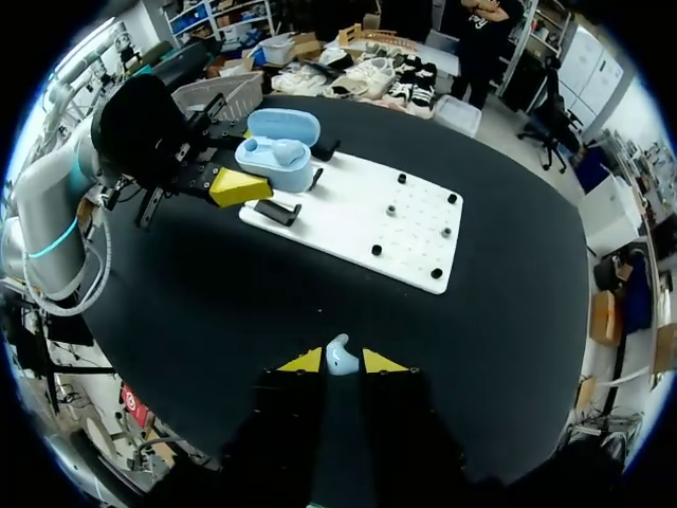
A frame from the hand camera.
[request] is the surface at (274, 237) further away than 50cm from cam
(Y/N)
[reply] N
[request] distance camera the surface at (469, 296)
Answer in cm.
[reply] around 26.2cm
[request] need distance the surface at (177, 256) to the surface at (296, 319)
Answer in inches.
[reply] around 8.8in
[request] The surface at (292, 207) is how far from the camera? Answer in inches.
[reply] around 11.5in
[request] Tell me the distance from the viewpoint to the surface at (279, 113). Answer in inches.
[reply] around 4.1in
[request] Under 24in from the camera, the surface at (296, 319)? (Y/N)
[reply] Y
